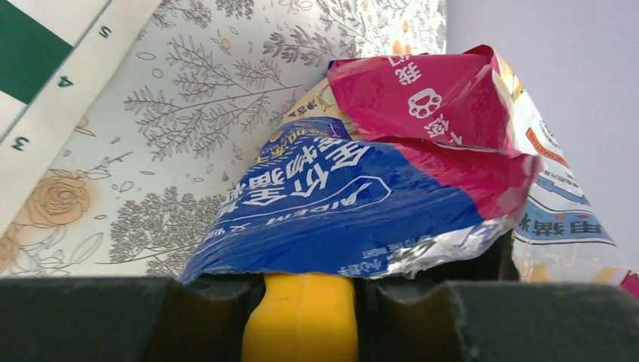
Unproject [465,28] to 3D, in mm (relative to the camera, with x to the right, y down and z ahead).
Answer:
(301, -326, 670)

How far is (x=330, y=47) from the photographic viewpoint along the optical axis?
0.353 m

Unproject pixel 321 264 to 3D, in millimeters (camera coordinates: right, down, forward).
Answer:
(0, 22, 88)

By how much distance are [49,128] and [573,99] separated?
755 millimetres

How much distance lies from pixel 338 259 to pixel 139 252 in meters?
0.168

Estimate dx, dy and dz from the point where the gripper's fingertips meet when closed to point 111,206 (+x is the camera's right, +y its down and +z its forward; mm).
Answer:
(-122, -6, 41)

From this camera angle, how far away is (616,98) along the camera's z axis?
55.8 centimetres

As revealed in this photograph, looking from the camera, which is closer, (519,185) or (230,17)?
(519,185)

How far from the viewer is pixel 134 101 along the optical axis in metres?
0.197

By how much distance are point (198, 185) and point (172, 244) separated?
1.76 inches

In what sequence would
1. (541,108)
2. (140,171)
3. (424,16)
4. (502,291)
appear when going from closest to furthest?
1. (502,291)
2. (140,171)
3. (424,16)
4. (541,108)

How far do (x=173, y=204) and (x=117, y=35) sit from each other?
108 mm

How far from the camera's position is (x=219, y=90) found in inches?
9.65

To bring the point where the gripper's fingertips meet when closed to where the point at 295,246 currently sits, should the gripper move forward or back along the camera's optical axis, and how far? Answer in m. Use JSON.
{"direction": "back", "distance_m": 0.057}

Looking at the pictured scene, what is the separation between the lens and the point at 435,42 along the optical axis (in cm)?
62.1

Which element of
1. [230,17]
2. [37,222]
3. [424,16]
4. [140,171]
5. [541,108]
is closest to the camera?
[37,222]

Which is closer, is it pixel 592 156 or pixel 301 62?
pixel 301 62

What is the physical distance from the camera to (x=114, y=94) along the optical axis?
0.188 m

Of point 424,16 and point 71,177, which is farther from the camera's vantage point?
point 424,16

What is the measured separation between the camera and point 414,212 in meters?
0.098

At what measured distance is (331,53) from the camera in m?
0.356

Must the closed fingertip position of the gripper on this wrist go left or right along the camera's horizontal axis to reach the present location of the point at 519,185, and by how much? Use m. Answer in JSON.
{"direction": "right", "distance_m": 0.064}

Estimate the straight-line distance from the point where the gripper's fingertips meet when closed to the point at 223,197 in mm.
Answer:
128

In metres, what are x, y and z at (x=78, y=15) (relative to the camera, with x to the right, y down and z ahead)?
(-0.129, -0.090, 0.170)

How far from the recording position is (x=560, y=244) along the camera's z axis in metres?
0.121

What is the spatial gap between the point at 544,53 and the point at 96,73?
2.347 feet

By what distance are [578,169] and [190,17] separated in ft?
2.311
